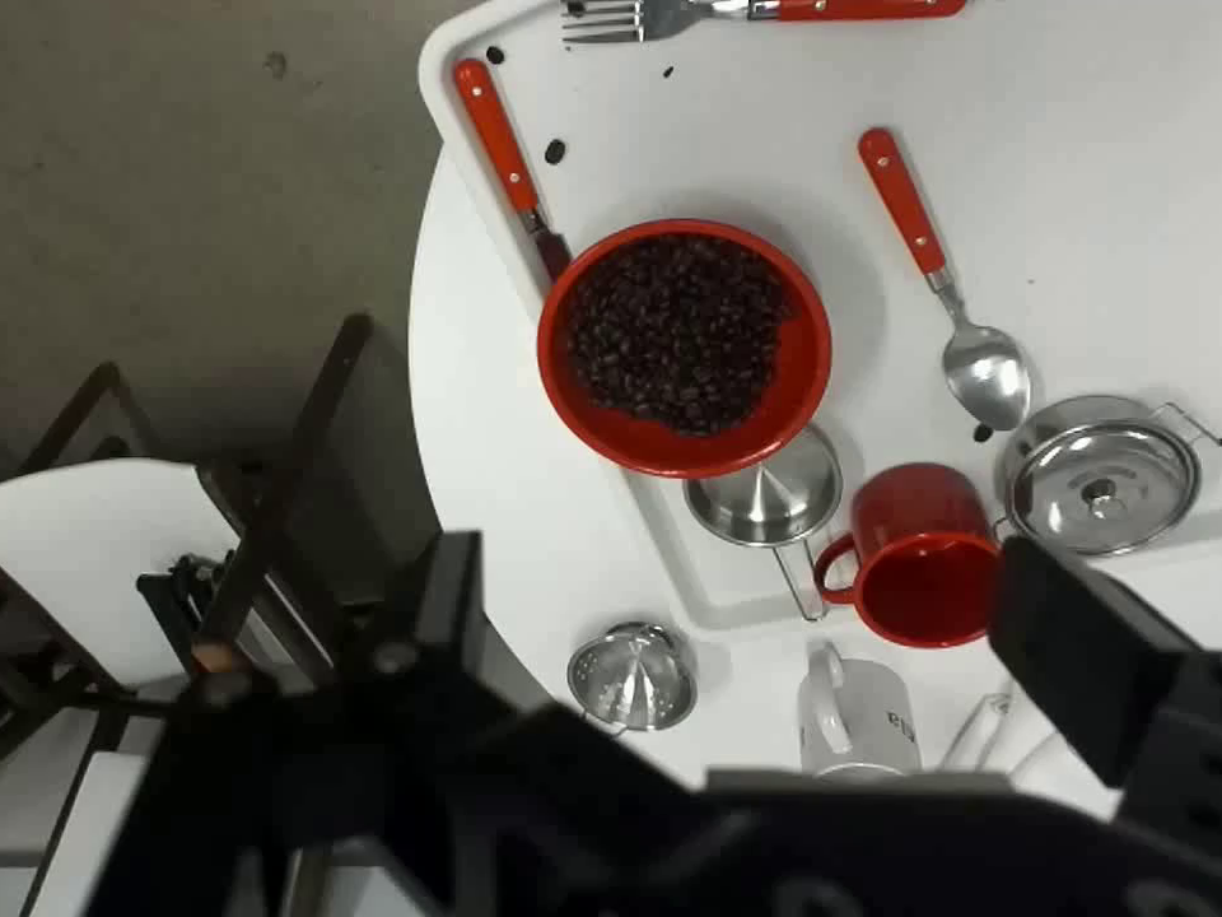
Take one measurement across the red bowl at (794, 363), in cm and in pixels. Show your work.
Real size ≈ 16.5 cm
Opposite edges: (537, 349), (830, 349)
Apparent size = 830 - 537 = 293 px
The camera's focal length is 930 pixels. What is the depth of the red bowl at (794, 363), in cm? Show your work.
Distance = focal length · real size / apparent size = 930 · 16.5 / 293 = 52.4 cm
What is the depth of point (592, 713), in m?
0.764
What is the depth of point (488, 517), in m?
0.698
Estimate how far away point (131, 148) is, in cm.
137.3
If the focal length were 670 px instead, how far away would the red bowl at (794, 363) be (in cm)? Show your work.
Distance = focal length · real size / apparent size = 670 · 16.5 / 293 = 37.7 cm
